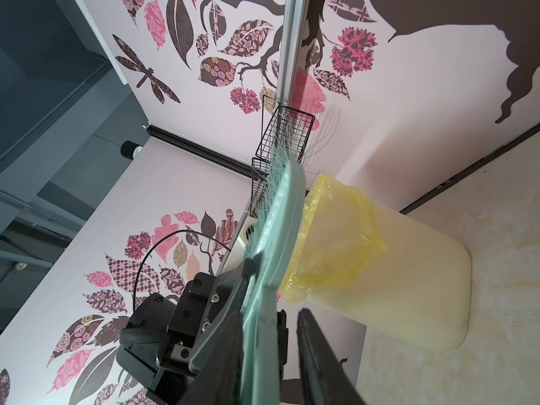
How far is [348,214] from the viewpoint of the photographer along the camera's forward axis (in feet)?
1.206

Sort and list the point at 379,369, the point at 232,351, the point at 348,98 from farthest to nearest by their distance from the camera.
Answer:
the point at 379,369
the point at 348,98
the point at 232,351

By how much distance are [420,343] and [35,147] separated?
250.3 centimetres

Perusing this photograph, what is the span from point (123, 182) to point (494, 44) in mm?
998

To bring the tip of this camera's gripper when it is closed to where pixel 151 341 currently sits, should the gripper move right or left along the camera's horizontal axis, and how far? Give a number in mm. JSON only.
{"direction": "left", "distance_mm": 117}

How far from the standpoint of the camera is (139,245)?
0.747 meters

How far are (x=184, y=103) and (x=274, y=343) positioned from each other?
0.741 m

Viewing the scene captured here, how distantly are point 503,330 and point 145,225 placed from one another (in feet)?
2.825

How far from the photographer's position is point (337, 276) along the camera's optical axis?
344 mm

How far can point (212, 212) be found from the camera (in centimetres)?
80.7

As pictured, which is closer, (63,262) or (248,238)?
(248,238)

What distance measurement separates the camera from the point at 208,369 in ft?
0.218

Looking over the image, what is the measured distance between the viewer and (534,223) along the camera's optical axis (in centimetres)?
30.2

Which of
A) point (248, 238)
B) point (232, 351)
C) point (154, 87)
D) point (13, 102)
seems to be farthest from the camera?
point (13, 102)

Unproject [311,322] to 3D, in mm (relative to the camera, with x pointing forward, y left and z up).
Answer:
(84, -15, -41)

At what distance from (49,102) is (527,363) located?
9.137 feet

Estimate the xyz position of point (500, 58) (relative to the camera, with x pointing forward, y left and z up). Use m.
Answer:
(0.331, -0.343, 0.201)

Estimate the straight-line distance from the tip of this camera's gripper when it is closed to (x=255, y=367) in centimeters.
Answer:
1.6

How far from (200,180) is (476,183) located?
77.2 cm

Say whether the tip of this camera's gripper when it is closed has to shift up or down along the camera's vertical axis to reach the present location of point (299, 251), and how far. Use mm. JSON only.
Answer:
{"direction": "down", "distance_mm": 25}

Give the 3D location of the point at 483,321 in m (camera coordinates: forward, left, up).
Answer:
(0.325, -0.298, -0.155)

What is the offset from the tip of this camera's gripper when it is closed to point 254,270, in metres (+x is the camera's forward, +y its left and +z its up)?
(0.052, 0.009, 0.006)

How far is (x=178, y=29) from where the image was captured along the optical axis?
19.48 inches

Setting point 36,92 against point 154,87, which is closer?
point 154,87

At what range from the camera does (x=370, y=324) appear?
15.10 inches

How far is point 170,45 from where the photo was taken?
21.13 inches

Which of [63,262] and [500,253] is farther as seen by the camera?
[63,262]
